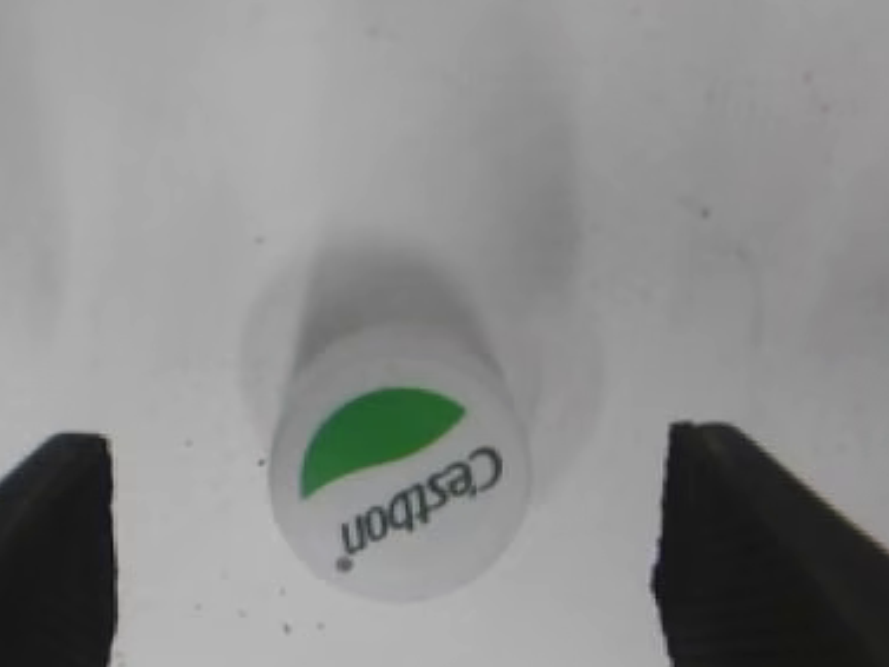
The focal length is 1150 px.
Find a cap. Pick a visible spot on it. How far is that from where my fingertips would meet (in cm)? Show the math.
Where the fingertips would meet: at (395, 515), depth: about 12.1 cm
Cap: at (397, 479), depth: about 13.0 cm
Forward = object depth - fingertip depth = 13.0 - 12.1 = 0.9 cm
Right of the fingertips: about 0.0 cm
Down from the fingertips: about -0.2 cm
Distance = sqrt(forward^2 + right^2 + down^2) = sqrt(0.9^2 + 0.0^2 + (-0.2)^2) = 0.9 cm
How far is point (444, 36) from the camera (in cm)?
13.0
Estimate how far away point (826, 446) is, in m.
0.14
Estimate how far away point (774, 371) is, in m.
0.14
